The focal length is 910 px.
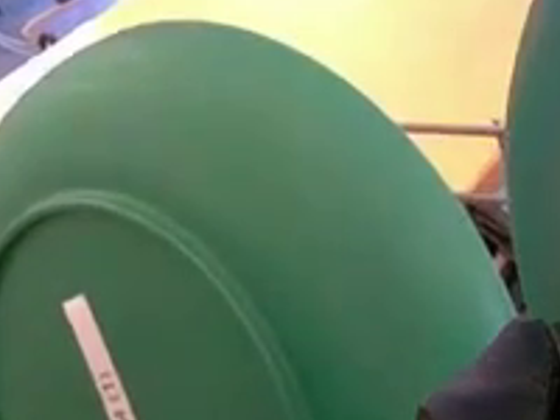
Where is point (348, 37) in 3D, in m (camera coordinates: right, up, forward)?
(0.072, 0.174, 0.920)

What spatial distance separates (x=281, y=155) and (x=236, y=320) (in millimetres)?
44

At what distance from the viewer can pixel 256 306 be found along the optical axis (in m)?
0.234

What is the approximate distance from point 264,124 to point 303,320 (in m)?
0.053

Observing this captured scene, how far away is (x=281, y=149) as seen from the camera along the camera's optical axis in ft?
0.782

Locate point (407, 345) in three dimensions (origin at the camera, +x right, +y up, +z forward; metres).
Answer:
(0.032, -0.033, 0.221)

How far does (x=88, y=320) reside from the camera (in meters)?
0.291

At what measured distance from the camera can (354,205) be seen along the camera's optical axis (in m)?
0.230

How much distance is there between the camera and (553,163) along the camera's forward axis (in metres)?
0.100

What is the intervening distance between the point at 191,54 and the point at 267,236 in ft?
0.204

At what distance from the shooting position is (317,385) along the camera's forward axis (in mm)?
227

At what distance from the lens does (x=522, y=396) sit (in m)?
0.080

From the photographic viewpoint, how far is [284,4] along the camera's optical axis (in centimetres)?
106.6

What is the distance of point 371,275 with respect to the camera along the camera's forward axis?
0.738 ft

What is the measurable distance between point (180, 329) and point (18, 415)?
0.111 m

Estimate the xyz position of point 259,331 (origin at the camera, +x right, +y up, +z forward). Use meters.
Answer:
(-0.004, -0.031, 0.232)
